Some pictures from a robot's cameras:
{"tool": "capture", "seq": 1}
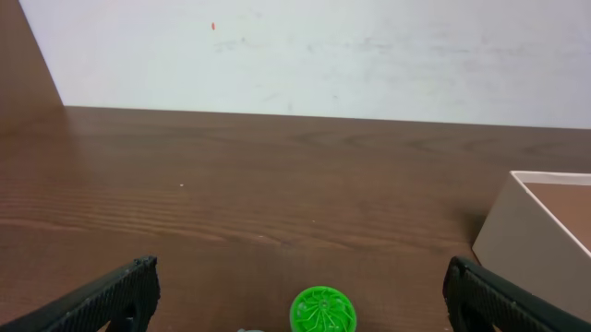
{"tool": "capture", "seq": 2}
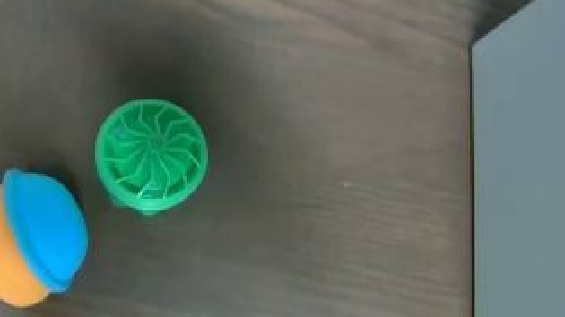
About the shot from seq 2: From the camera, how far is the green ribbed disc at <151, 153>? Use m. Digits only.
0.257
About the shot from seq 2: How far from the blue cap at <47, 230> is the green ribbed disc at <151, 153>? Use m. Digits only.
0.060
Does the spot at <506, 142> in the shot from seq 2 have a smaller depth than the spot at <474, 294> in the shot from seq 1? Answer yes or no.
no
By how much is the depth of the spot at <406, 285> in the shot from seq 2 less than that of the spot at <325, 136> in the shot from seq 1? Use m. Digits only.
0.222
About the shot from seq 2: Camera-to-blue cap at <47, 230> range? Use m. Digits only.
0.217
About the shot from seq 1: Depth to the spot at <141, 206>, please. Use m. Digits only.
0.367
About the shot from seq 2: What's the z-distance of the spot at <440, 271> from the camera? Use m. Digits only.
0.322
